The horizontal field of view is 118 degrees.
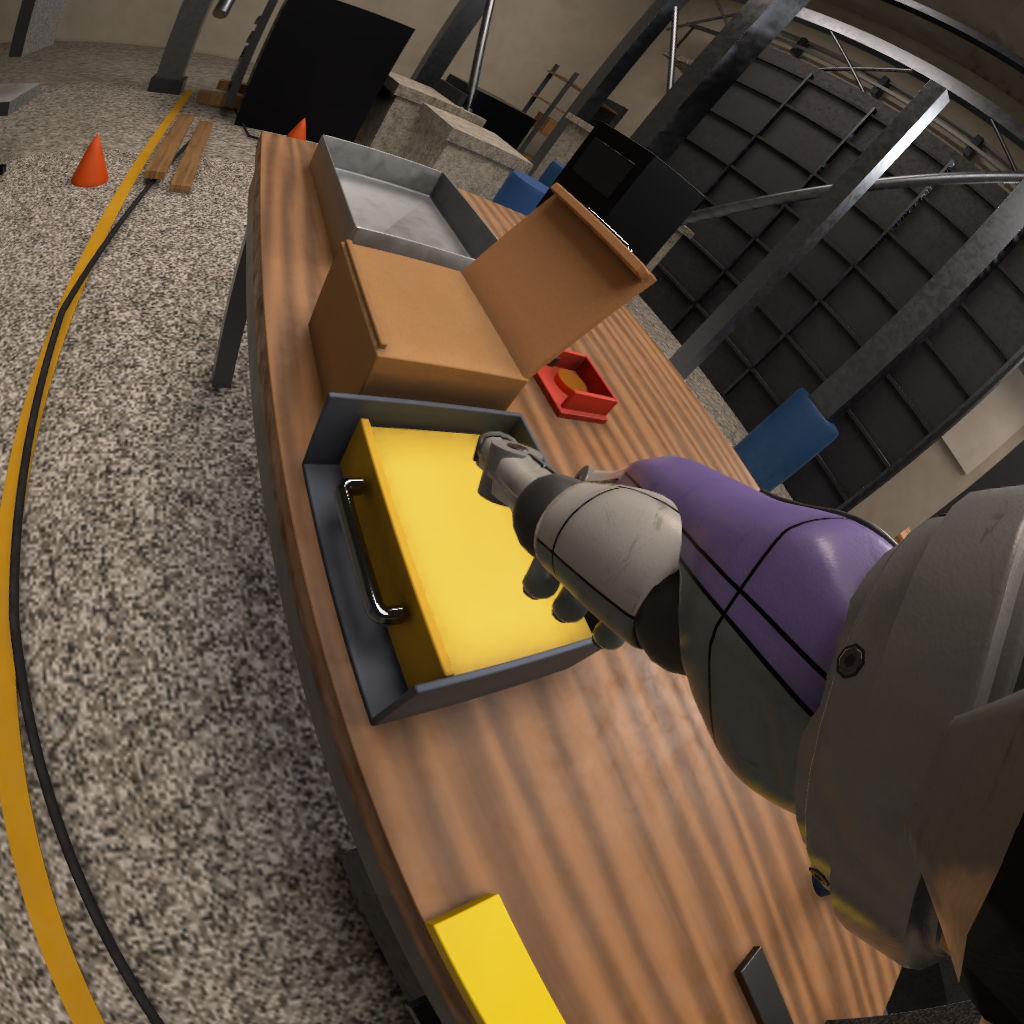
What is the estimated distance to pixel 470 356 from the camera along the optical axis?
1.614 ft

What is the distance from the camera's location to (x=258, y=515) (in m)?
1.32

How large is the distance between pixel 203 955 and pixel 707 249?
20.360 ft

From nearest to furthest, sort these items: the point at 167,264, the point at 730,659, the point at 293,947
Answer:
the point at 730,659 → the point at 293,947 → the point at 167,264

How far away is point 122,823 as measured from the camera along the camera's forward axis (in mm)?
678

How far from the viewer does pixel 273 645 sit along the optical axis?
1138 millimetres

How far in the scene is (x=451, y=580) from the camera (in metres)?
0.39

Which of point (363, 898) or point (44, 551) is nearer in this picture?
point (363, 898)

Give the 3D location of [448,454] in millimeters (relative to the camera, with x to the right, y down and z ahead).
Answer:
(-62, -56, 479)

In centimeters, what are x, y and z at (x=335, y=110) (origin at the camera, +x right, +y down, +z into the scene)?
(-157.2, -357.5, 322.0)

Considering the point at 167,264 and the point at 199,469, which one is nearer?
the point at 199,469

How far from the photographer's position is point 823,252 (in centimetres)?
365.6

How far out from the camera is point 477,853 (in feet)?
1.08

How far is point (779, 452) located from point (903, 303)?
1949 millimetres

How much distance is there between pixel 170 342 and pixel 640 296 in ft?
17.00

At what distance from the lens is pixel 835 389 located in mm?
3163

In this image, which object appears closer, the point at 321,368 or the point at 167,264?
the point at 321,368

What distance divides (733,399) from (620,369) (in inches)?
162.82

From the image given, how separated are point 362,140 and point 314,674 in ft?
17.93

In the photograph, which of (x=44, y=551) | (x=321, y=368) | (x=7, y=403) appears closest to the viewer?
(x=321, y=368)

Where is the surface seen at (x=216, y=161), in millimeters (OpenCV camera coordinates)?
(-2024, -2401, 2385)

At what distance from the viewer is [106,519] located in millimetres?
1027

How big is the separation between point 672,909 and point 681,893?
0.02m
